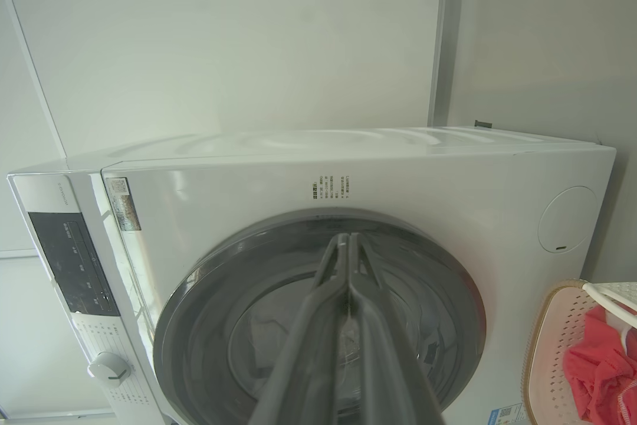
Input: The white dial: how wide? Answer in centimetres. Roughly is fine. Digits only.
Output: 6
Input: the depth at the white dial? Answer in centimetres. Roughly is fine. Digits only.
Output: 44
